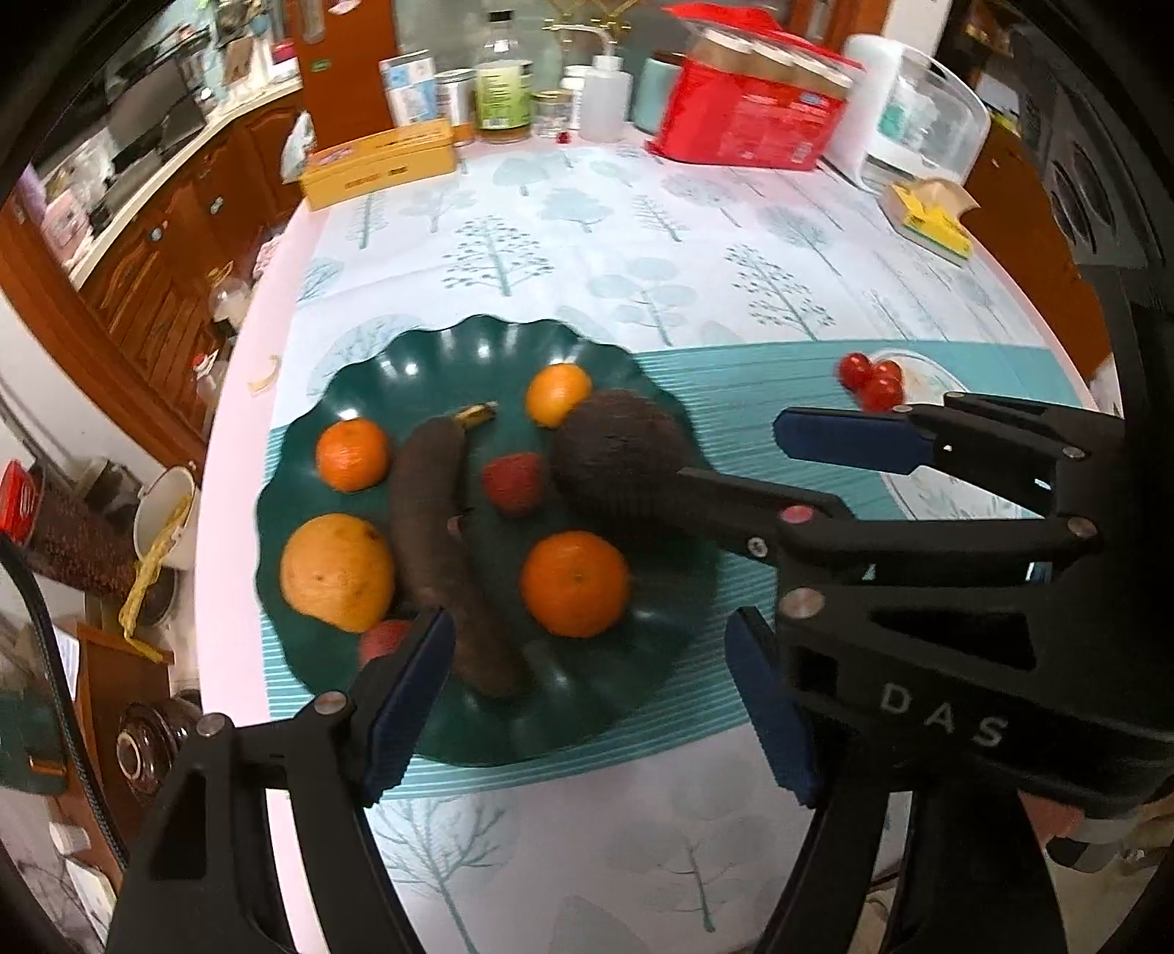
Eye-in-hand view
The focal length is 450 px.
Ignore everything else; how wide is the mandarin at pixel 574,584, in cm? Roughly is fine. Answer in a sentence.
Width-wise, the mandarin at pixel 574,584 comes in at 5 cm.
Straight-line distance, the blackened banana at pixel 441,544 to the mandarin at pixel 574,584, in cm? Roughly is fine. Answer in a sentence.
Taking depth into account, the blackened banana at pixel 441,544 and the mandarin at pixel 574,584 are 6 cm apart.
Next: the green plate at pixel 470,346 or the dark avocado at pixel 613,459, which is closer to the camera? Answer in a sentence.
In the comparison between the green plate at pixel 470,346 and the dark avocado at pixel 613,459, the closer to the camera is the dark avocado.
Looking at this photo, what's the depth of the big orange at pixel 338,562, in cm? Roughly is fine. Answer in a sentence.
The big orange at pixel 338,562 sits 16 cm from the camera.
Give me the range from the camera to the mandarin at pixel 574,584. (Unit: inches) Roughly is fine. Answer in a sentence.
In this image, the depth of the mandarin at pixel 574,584 is roughly 7 in.
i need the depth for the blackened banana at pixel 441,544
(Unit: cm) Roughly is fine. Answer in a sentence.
Along the camera's viewing axis, the blackened banana at pixel 441,544 is 18 cm out.
